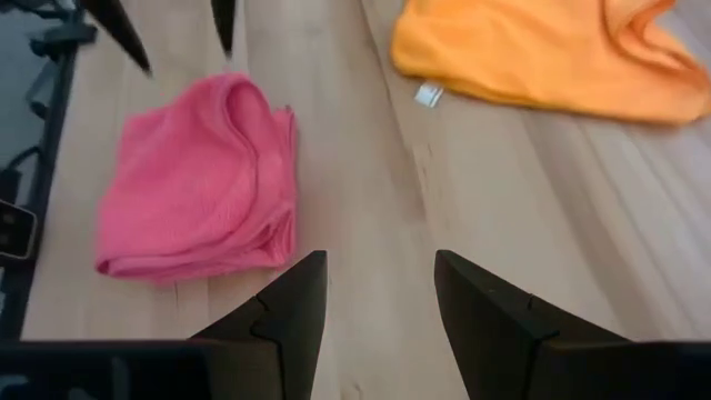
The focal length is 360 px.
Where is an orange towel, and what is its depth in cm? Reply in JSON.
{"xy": [533, 56], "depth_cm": 35.8}
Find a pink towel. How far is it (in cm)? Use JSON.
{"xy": [200, 177], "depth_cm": 28.3}
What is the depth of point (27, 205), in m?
0.33
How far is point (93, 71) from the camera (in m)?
0.40
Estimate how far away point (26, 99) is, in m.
0.39
